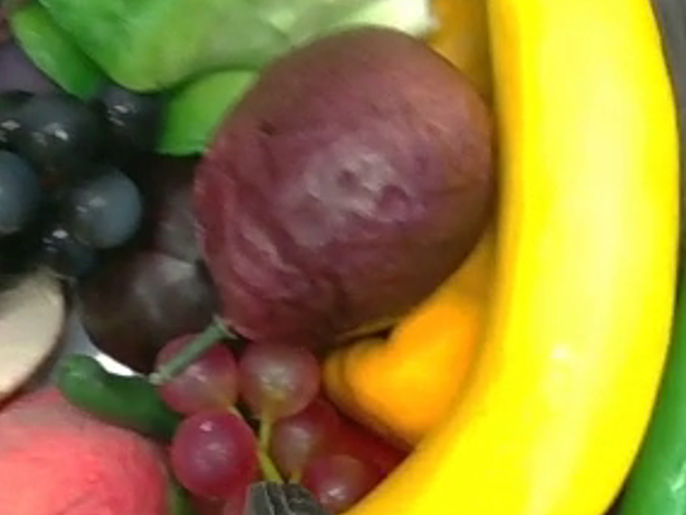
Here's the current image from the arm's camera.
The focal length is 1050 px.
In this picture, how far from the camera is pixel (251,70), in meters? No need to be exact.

Pixel (251,70) sits 0.24 m from the camera.

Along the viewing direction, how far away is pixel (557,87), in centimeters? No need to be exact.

The z-distance from the camera to pixel (557,87) is 20 cm.

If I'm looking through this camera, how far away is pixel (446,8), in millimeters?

Pixel (446,8) appears at a camera distance of 241 mm.

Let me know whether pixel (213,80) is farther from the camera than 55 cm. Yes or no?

No.

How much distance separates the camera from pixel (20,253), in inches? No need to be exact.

The range from the camera to pixel (20,253) is 10 in.

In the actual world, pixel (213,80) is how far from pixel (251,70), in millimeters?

A string stretched from pixel (213,80) to pixel (251,70) would measure 9 mm.

